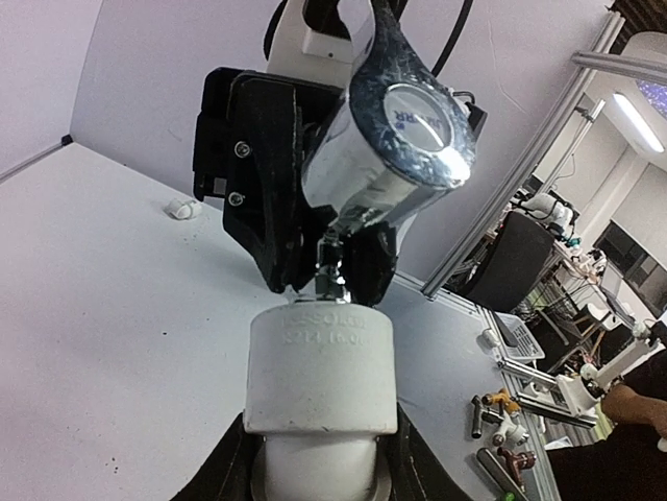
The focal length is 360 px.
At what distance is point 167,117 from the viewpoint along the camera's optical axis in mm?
724

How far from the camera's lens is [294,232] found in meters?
0.087

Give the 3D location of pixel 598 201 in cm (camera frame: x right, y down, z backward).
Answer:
(457.1, -70.7, -468.1)

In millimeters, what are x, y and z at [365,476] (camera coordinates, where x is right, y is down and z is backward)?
(9, 50, -65)

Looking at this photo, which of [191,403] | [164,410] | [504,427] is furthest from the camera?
[504,427]

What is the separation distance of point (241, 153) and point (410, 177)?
0.085 metres

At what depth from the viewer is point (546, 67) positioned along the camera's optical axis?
618 mm

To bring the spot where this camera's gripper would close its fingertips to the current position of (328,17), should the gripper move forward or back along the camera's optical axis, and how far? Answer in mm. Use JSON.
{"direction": "forward", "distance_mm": 18}

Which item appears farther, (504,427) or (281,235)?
(504,427)

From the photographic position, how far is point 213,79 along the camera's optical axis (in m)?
0.135

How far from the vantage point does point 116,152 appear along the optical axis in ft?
2.512

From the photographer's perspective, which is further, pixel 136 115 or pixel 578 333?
pixel 578 333

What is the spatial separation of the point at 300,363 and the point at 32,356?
0.464 m

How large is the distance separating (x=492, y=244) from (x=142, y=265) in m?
1.261

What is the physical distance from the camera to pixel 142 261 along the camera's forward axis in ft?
1.844

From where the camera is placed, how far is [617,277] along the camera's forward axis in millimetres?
2021

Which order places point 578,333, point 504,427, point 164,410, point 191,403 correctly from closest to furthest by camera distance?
point 164,410 < point 191,403 < point 504,427 < point 578,333

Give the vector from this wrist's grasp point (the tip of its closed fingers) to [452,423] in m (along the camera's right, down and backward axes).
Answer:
(0.244, 0.289, -0.497)

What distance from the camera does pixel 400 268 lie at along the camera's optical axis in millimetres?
914

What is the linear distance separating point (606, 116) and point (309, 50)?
591.8cm

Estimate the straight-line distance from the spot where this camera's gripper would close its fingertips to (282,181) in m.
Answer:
0.070

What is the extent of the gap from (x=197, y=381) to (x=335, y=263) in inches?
17.25

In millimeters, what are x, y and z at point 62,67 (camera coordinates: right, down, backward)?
(-590, -397, -576)

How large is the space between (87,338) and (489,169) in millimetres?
851

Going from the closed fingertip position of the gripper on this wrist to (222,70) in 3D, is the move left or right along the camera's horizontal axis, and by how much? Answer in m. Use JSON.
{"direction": "left", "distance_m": 0.044}

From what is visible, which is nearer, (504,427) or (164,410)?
(164,410)

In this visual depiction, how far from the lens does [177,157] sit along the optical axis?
77.3 cm
